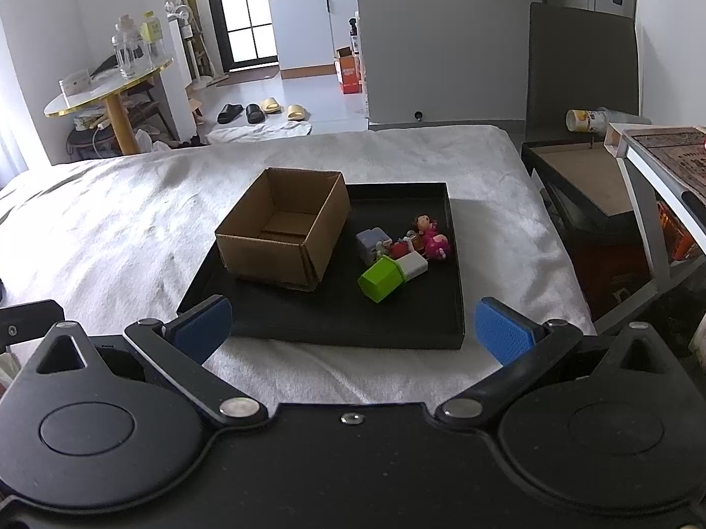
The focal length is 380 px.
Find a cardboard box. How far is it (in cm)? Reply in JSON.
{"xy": [286, 213], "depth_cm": 70.9}
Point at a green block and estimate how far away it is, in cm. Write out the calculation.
Position in the image: (385, 275)
Opposite edges: (365, 294), (397, 265)
Apparent size = sqrt((397 - 365)**2 + (294 - 265)**2) = 43 px
True size ~ 6.1 cm
Depth = focal length * true size / apparent size = 380 * 6.1 / 43 = 53.9 cm
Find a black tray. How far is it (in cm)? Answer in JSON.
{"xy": [422, 316], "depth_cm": 50.3}
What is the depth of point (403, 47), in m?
1.699
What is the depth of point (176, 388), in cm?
6.1
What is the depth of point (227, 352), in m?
0.489
